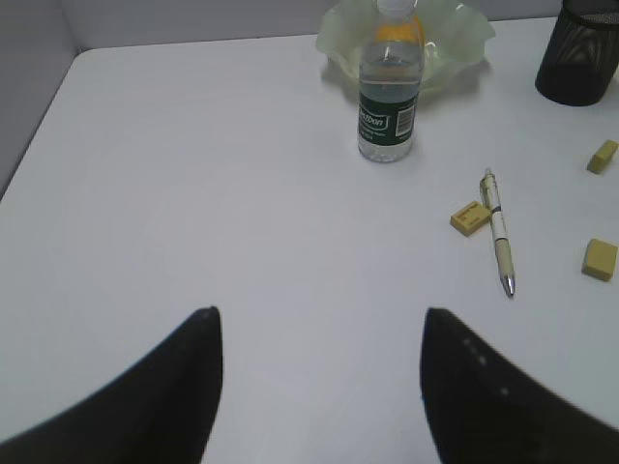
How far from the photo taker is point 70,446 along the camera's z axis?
6.4cm

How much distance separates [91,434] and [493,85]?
61.2 centimetres

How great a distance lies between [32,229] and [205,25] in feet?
1.214

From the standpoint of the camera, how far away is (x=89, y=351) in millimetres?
376

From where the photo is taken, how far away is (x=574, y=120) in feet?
1.762

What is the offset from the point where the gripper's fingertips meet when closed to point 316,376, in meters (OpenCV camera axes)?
(0.003, 0.088, 0.235)

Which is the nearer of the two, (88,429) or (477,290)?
(88,429)

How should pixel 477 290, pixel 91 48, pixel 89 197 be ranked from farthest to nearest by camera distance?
pixel 91 48 → pixel 89 197 → pixel 477 290

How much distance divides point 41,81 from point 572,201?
0.607 m

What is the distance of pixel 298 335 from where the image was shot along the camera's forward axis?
0.377 m

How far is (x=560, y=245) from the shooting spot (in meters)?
0.425

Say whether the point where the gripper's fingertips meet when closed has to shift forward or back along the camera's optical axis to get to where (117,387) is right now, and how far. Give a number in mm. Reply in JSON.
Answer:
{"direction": "back", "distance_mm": 39}

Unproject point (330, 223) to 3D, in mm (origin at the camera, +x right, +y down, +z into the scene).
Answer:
(20, 8, 453)

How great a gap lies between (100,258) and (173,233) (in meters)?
0.068

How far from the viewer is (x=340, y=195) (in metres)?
0.477

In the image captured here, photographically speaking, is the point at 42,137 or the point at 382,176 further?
the point at 42,137

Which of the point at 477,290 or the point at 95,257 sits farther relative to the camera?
the point at 95,257

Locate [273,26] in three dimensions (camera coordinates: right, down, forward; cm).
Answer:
(-5.1, -26.9, 67.9)

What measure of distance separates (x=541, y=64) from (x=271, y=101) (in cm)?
34.8

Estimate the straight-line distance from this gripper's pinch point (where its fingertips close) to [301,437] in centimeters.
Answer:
24.0

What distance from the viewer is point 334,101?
0.582 meters

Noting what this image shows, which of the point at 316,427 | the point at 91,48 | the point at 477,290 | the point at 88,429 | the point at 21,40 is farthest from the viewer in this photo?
the point at 91,48

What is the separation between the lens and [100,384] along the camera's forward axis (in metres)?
0.359

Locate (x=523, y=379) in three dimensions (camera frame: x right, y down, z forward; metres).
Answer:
(0.038, 0.029, 0.085)

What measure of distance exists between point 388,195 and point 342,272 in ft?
0.338

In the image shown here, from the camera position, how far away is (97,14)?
651 millimetres

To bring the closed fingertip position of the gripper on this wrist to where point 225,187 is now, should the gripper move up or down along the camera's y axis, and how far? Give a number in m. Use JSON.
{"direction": "up", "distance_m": 0.061}
